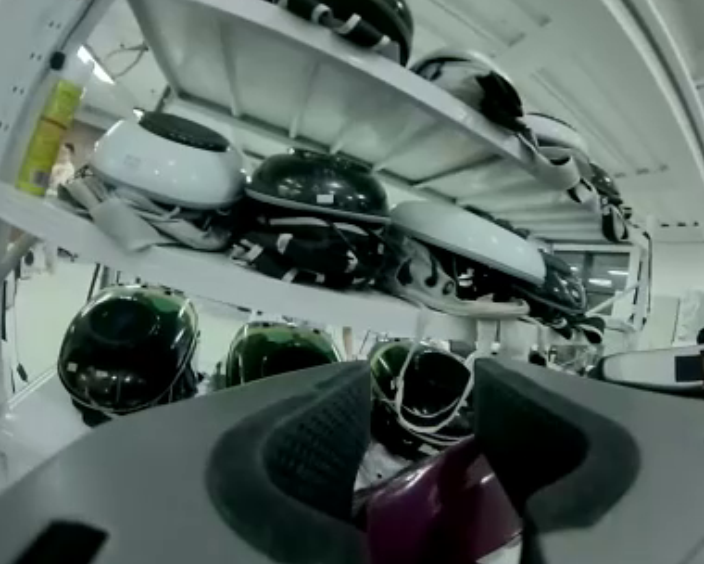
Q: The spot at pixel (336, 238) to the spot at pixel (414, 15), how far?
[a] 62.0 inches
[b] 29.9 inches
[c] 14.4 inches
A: [a]
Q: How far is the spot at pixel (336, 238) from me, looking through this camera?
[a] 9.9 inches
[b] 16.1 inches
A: [b]
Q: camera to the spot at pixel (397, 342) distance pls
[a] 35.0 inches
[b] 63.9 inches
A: [a]
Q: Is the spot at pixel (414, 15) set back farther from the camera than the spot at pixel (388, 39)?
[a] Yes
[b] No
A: [a]
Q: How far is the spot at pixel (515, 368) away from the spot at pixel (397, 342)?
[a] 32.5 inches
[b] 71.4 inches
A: [a]
